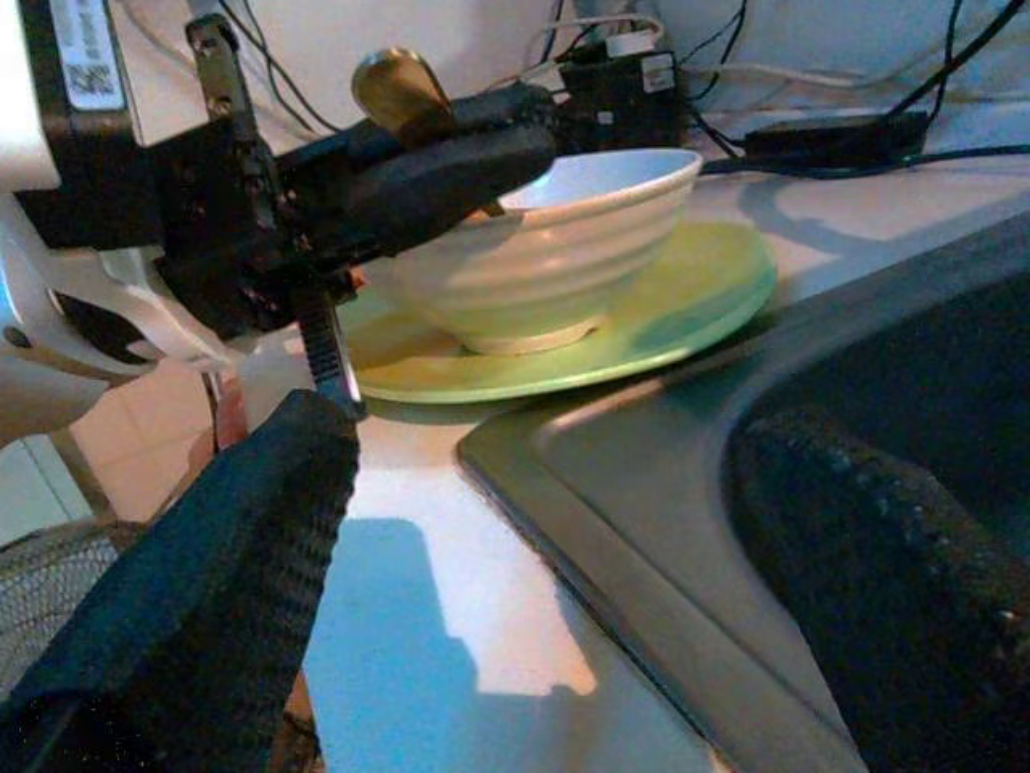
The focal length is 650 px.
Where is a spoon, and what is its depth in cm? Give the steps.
Pixel: (403, 90)
Edges: (378, 51), (424, 144)
Apparent span = √((424 − 378)² + (144 − 51)²) = 104 px
Real span ≈ 2.6 cm
Depth = focal length × real span / apparent span = 650 × 2.6 / 104 = 16.2 cm
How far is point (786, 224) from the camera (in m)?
0.409
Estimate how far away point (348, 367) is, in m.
0.186
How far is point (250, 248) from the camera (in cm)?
15.4
